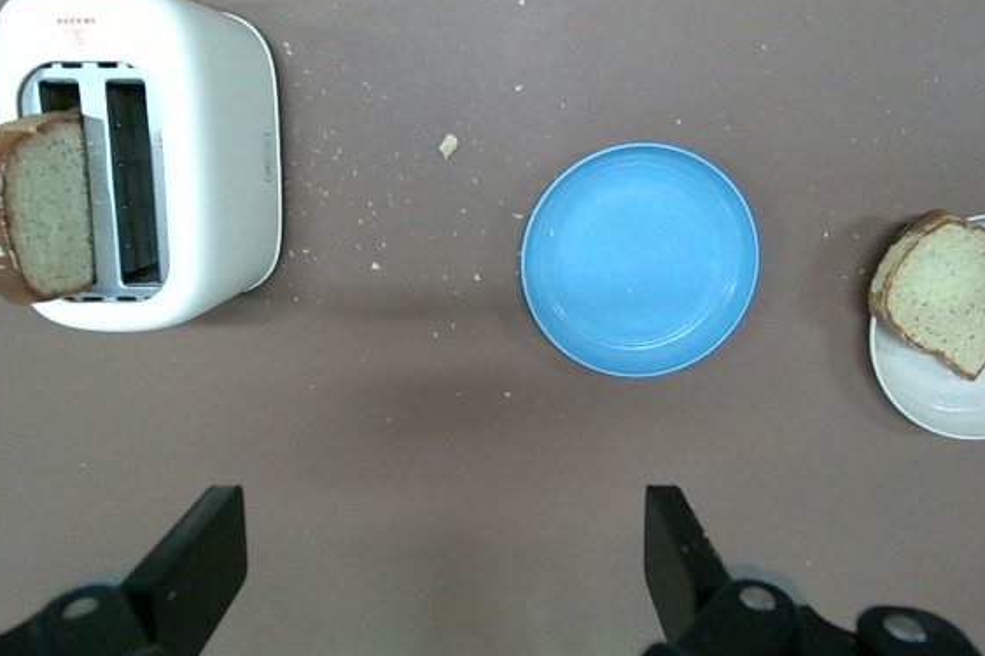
Compared with panning left, does panning the camera right carry less or more chance of the toaster located at (x=167, y=77) blocking the middle of the view? Answer in JSON. -> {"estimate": "less"}
To bring the toaster located at (x=167, y=77) within the gripper's grasp, should the gripper travel toward the camera image's left side? Answer in JSON. -> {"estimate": "yes"}
To remove the blue plate located at (x=642, y=252) from the shot by discarding one half, right or left, which half goes? Answer in JSON. -> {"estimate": "right"}
